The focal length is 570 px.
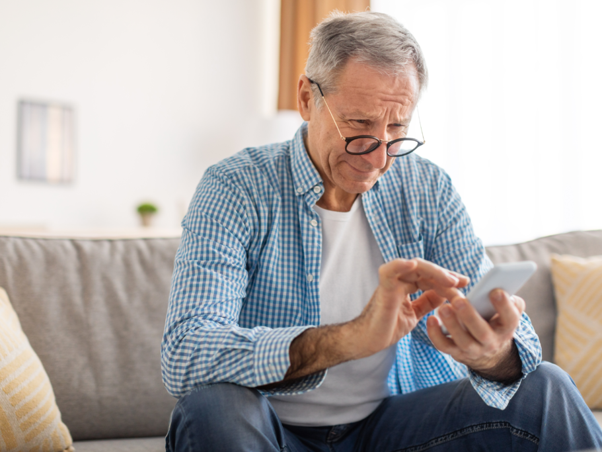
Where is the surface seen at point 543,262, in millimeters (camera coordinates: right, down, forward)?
(715, 107, 1668)

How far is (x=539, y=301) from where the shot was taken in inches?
62.7

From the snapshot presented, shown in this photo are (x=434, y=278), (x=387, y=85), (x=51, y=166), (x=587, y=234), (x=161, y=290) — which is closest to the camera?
(x=434, y=278)

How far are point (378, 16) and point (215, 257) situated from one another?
1.97ft

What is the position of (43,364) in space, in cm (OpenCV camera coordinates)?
(-59, 32, 131)

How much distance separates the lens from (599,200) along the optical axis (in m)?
2.36

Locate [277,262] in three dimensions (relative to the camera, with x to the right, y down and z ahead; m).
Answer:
(-0.05, 0.08, 1.18)

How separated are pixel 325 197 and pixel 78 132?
2.67m

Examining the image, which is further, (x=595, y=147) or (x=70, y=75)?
(x=70, y=75)

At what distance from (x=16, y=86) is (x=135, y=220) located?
41.2 inches

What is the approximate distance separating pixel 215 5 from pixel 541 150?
2525mm

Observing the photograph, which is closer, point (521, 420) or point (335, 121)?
point (521, 420)

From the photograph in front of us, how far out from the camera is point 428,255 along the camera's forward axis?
4.32 ft

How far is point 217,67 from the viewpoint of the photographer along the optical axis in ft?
13.1

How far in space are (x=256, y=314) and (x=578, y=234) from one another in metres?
1.14

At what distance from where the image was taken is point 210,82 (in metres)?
3.98

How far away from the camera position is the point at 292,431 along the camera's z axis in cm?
113

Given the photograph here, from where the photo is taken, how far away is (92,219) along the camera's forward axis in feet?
11.6

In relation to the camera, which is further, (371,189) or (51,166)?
(51,166)

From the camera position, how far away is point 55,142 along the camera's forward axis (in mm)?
3402

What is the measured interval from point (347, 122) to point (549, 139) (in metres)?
1.73

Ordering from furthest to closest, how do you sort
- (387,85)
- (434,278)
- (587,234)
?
(587,234) → (387,85) → (434,278)

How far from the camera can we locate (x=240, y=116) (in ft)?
13.4
